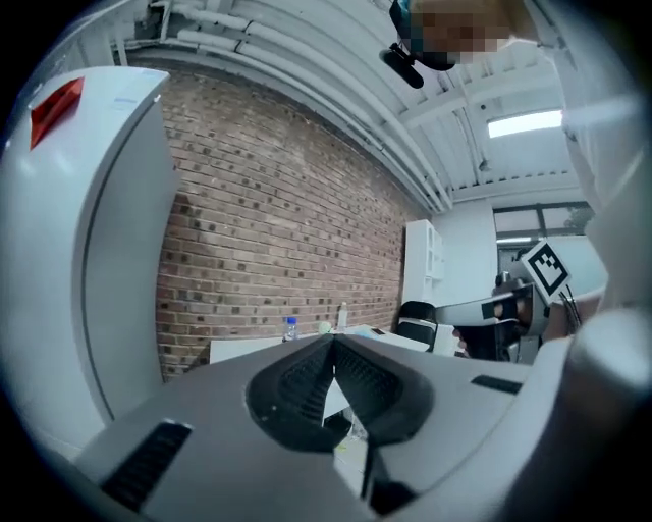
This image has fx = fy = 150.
Q: Give me the depth of the surface at <193, 242>.
A: 23.6 inches
Q: Give me the depth of the surface at <210, 289>.
A: 25.6 inches
Q: Give me the depth of the surface at <400, 324>.
A: 62.6 inches
Q: Give me the depth of the surface at <423, 335>.
A: 52.1 inches
Q: Give me the depth of the surface at <397, 129>.
A: 42.6 inches
